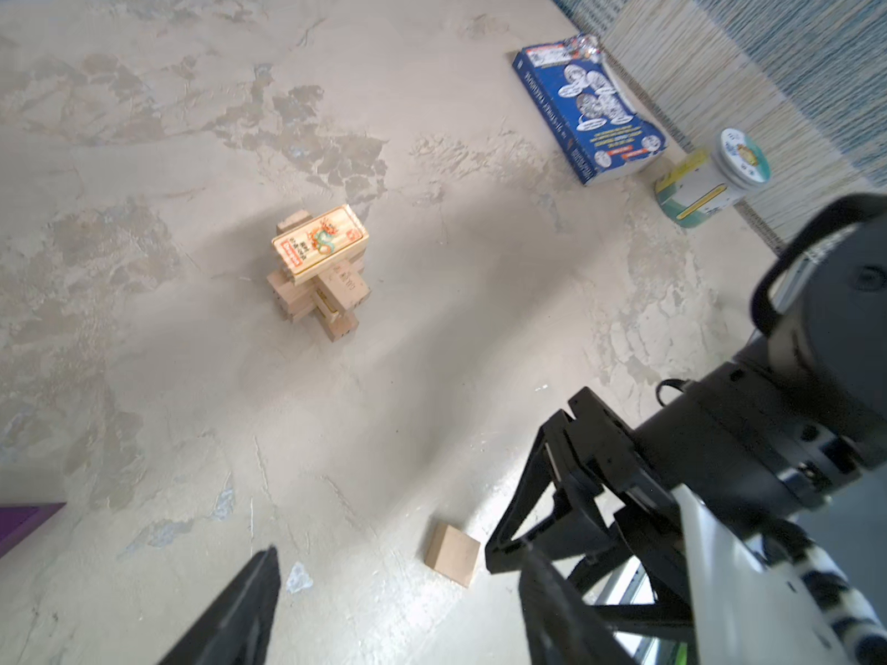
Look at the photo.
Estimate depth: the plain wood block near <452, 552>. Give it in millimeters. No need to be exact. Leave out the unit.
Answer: 272
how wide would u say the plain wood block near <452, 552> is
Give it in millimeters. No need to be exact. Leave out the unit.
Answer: 36
